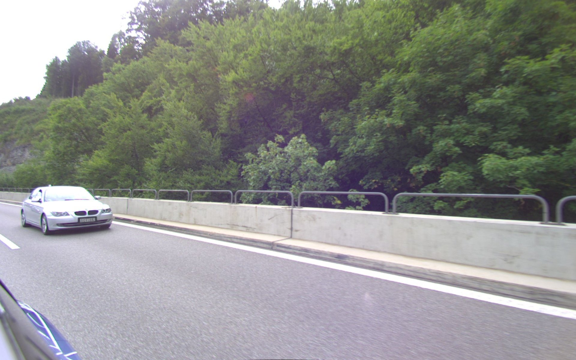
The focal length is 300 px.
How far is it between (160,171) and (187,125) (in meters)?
4.63

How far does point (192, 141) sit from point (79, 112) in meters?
28.7

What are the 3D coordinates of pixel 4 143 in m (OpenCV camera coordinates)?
(-71.82, -8.96, 77.04)

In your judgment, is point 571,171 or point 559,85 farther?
point 559,85

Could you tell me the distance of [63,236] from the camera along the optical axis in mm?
8761

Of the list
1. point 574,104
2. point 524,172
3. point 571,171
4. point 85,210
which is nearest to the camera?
point 524,172

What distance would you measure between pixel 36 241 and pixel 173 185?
22.7 ft

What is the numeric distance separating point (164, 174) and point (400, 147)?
12.7 metres

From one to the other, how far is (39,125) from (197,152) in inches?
3523

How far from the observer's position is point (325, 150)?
12310mm

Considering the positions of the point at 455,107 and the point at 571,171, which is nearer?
the point at 571,171

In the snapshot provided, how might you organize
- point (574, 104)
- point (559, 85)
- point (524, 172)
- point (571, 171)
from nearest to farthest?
point (524, 172)
point (574, 104)
point (571, 171)
point (559, 85)

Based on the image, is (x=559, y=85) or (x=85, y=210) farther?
(x=85, y=210)

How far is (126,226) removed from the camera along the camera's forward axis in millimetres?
10920

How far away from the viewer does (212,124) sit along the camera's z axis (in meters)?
20.3

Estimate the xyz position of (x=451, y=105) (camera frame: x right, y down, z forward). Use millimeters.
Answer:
(5080, -2174, 9062)

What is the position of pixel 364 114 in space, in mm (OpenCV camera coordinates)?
(2697, -2083, 9947)

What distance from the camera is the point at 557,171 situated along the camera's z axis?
6.47 metres

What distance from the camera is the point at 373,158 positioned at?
9371 mm

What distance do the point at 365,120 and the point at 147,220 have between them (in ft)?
28.9

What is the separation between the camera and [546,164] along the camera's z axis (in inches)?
245

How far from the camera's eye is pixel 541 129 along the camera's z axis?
24.7 feet

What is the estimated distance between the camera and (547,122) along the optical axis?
8.11 meters
